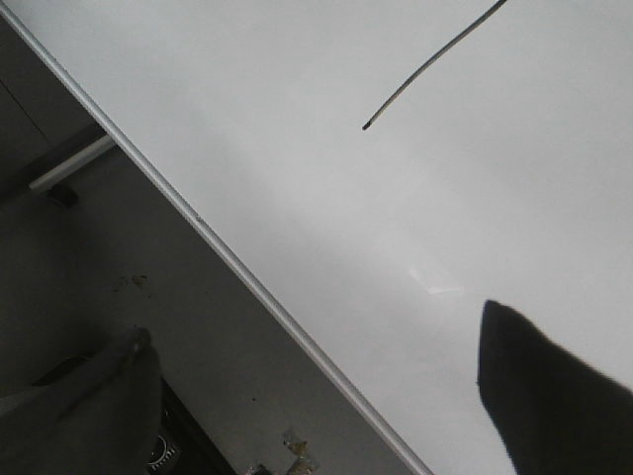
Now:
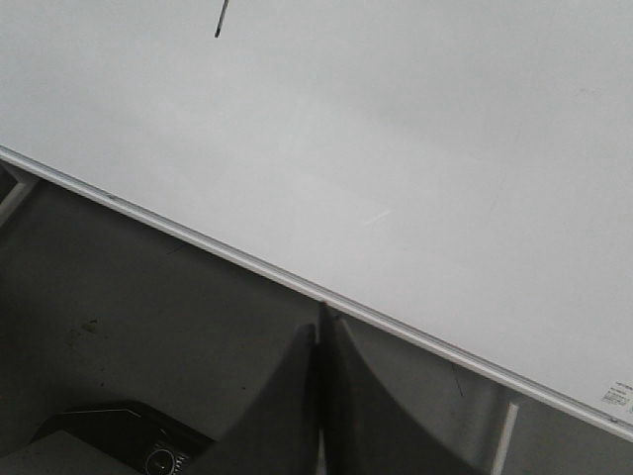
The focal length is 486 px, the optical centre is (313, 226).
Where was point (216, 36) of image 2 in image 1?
[363, 128]
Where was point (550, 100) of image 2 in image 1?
out of view
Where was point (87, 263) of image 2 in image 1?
[158, 220]
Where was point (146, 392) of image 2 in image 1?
[165, 364]
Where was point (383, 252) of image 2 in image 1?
[452, 410]
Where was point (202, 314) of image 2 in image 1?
[242, 310]
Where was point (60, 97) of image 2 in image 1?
[187, 112]
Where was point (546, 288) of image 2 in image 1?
out of view
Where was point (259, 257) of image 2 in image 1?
[318, 344]
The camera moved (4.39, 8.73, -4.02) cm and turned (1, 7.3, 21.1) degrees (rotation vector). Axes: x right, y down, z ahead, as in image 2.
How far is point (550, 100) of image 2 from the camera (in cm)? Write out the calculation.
In image 1: out of view, so can't triangulate
Depth ≈ 32.8 cm
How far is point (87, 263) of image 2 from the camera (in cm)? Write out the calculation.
In image 1: (158, 220)
Lens distortion: small
With the camera's turn undone = (158, 220) rotated by (-1, -7.3, -21.1) degrees = (98, 299)
Shift in y = 299 - 263 = 36 px
Pixels from centre = 299 - 226 = 73 px
Depth = (focal length * move down - pixels from centre * move ahead) / shift = (486 * 8.73 - 73 * (-4.02)) / 36 = (4242.78 - (-293.46)) / 36 = 4536.24 / 36 = 126.0 cm
